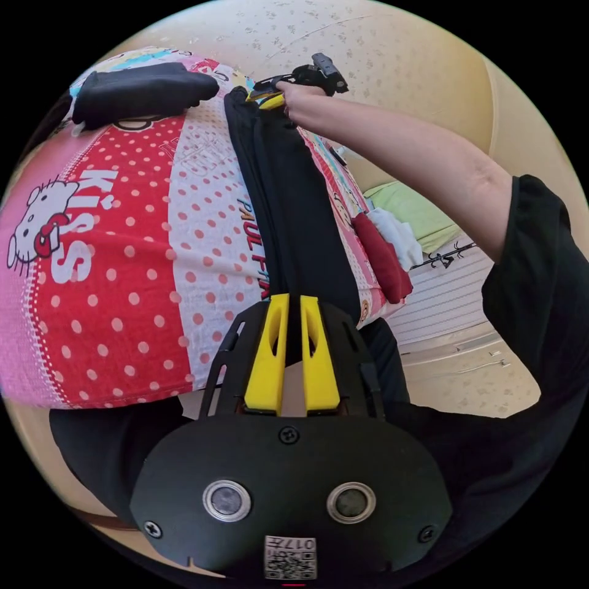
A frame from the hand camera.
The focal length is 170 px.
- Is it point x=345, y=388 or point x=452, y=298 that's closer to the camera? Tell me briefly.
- point x=345, y=388
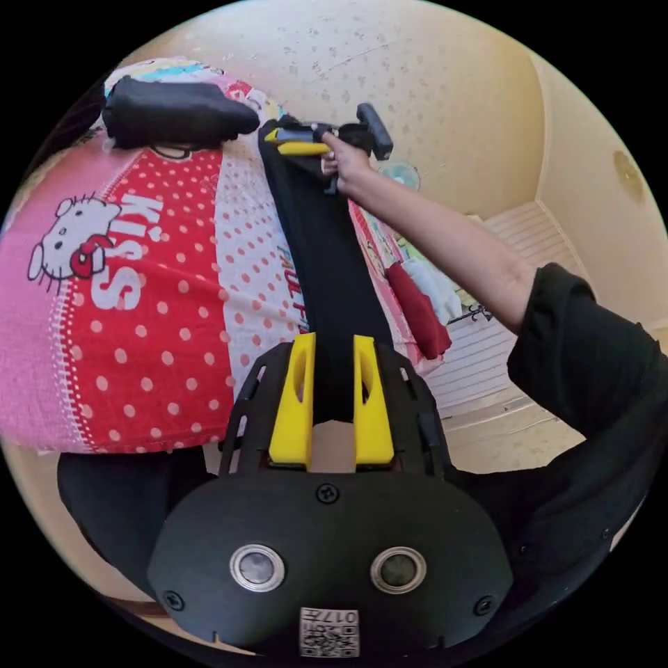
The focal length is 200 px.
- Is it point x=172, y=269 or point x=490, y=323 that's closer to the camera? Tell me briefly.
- point x=172, y=269
